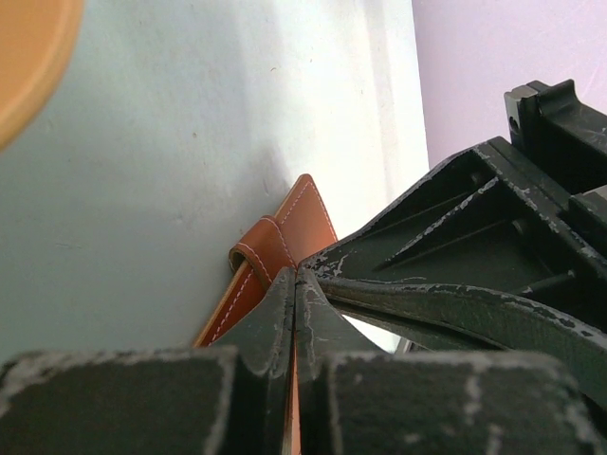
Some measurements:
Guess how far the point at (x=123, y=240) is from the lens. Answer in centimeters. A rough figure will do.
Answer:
11 centimeters.
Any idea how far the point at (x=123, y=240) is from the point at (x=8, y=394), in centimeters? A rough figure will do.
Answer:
8 centimeters.
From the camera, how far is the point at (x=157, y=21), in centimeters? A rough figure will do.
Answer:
12 centimeters.
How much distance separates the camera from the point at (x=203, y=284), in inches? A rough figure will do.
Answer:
5 inches.
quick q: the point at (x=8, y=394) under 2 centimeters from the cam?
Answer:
No.
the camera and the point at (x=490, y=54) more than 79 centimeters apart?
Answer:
No.
